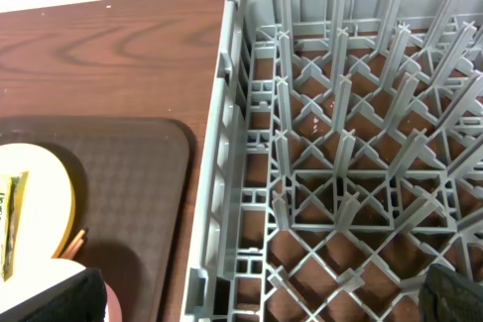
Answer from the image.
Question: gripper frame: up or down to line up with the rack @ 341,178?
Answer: down

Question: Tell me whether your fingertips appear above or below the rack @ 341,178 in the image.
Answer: below

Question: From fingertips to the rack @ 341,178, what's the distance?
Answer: 9.3 inches

